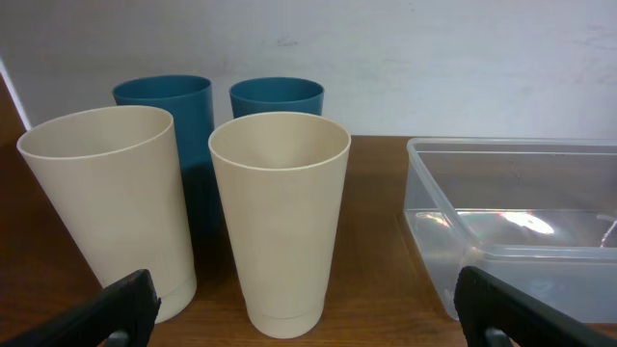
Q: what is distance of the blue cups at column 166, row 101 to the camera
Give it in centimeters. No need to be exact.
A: Maybe 27 centimeters.
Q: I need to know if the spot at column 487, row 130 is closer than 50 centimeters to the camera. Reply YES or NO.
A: NO
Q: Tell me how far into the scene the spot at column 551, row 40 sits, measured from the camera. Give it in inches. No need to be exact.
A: It's 22 inches away.
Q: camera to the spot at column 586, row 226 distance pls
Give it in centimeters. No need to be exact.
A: It's 39 centimeters away.
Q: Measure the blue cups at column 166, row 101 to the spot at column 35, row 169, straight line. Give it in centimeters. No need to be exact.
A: 11 centimeters
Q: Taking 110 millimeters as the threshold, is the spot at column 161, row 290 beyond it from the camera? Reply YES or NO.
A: YES
